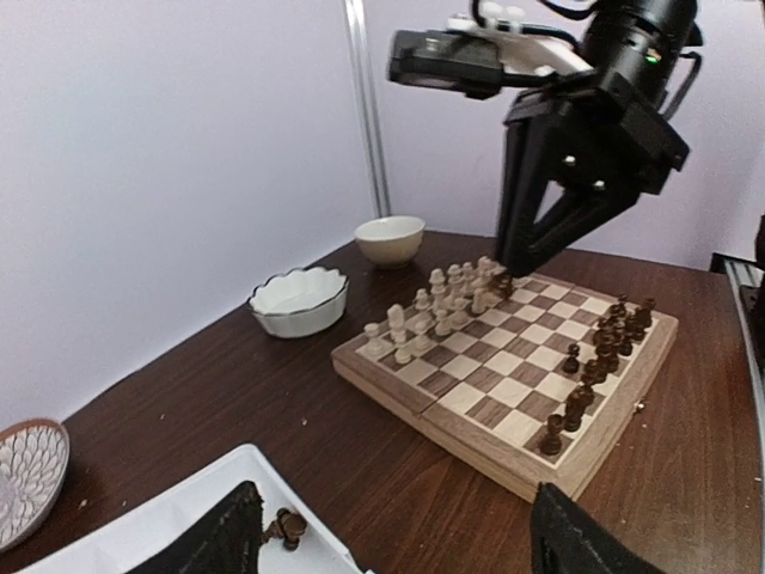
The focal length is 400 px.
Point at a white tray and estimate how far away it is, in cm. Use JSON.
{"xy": [128, 541], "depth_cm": 23.0}
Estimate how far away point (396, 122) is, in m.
0.813
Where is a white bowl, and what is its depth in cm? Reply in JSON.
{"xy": [293, 293], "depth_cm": 59.2}
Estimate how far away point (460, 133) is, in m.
0.738
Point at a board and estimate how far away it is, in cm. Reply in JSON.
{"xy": [479, 391], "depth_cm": 34.5}
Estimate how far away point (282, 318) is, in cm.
48.3
